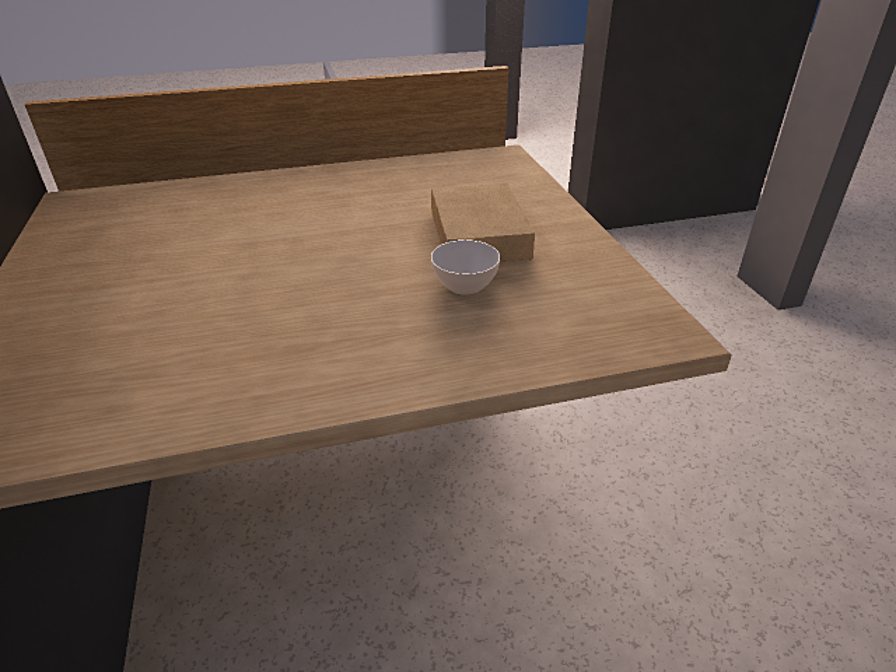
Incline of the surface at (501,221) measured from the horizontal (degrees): 0
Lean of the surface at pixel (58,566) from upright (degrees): 0
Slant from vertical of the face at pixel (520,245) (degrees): 0
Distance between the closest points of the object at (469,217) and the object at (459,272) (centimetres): 0.9
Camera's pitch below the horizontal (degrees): 36
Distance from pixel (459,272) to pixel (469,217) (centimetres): 11.0
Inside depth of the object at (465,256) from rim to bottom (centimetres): 4.4
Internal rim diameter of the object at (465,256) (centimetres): 9.6
